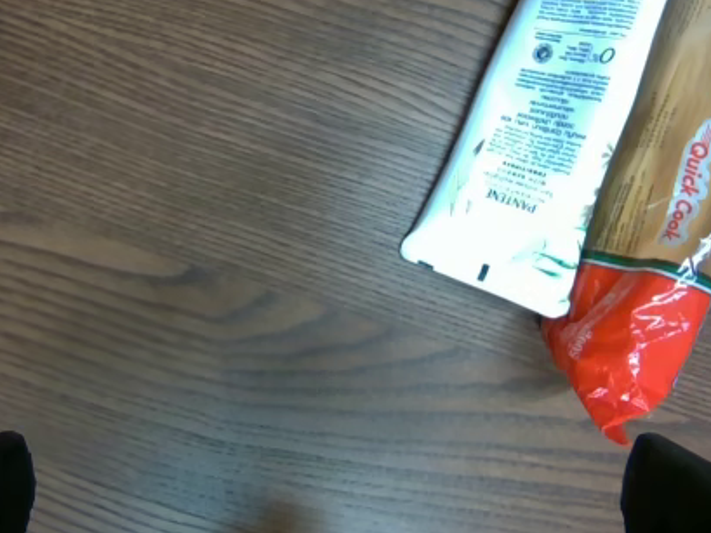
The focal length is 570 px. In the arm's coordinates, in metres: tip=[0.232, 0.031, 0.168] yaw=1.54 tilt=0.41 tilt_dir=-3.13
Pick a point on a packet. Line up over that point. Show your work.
Packet: at (701, 146)
Spot straight below the gripper: (323, 319)
Offset right in the picture ~ 0.140 m
Offset up in the picture ~ 0.074 m
Picture right, in the arm's axes = (cos(yaw), sin(yaw)) = (cos(1.54), sin(1.54)) = (0.031, 1.000)
Picture up, in the arm's axes = (-sin(yaw), cos(yaw)) = (-1.000, 0.031)
Move = offset right * picture right + offset up * picture up = 0.140 * (0.031, 1.000) + 0.074 * (-1.000, 0.031) = (-0.070, 0.142) m
New position = tip + move = (0.232, 0.031) + (-0.070, 0.142) = (0.162, 0.173) m
Distance to move = sqrt((-0.070)**2 + 0.142**2) = 0.158 m
Lined up to begin with (within 0.02 m)? 0.158 >= 0.02, so no
